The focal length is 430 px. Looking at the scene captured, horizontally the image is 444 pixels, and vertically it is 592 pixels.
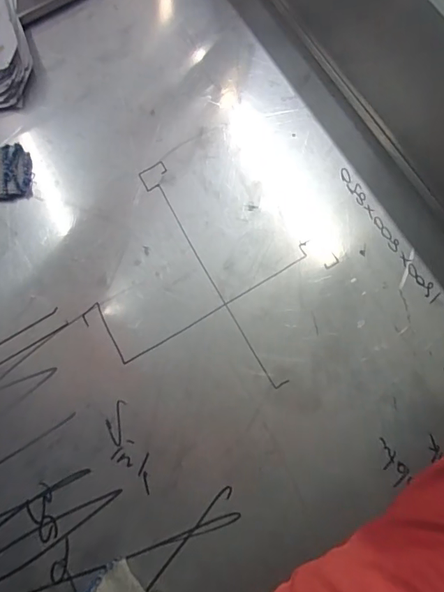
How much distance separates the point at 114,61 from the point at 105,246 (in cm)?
27.1

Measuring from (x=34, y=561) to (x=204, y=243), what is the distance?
14.97 inches

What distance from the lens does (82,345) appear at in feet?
1.731

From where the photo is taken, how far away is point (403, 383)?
51.4cm

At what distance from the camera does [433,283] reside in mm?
521

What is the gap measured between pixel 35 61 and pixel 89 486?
0.544 meters

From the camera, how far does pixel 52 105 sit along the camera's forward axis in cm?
55.6

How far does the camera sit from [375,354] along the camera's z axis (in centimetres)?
51.8

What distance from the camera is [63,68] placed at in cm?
56.2

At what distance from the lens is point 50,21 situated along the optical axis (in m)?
0.564

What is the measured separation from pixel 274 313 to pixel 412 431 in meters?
0.189

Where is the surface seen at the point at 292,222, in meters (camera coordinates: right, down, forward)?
(0.087, -0.095, 0.530)

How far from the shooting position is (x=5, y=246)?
538 millimetres

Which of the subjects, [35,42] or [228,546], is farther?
[35,42]

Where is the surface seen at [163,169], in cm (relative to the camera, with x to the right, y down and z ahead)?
(-7.7, -16.8, 54.4)

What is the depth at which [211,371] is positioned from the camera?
20.53 inches

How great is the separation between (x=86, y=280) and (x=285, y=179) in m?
0.279

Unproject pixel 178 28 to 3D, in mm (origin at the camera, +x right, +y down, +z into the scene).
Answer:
(-62, -386, 559)

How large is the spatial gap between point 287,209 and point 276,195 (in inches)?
0.89
